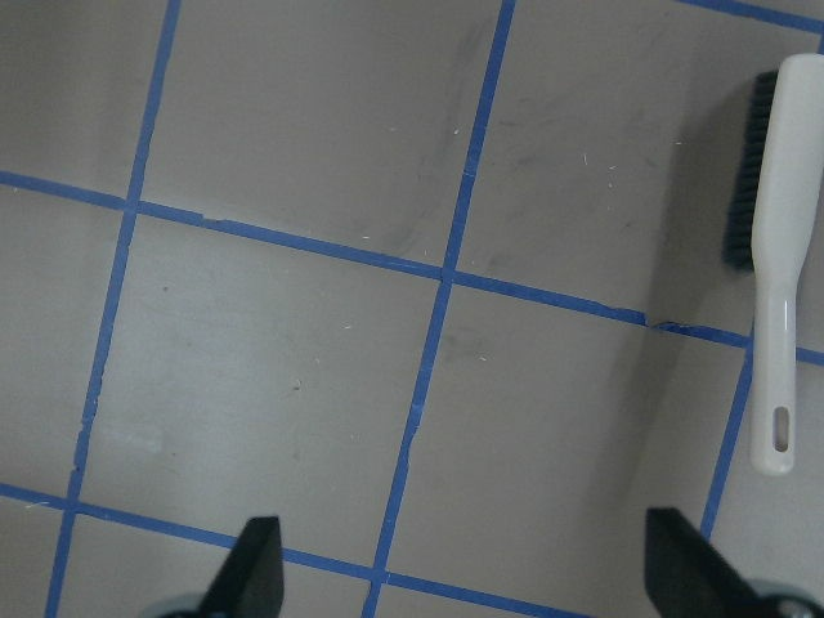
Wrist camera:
0.09 meters forward along the gripper axis — would that still leave it short of the handle at (770,449)? Return a boolean.
Answer: true
Could you work out how far sideways the hand needs to shift to line up with the handle at (770,449)?
Answer: right: 0.204 meters
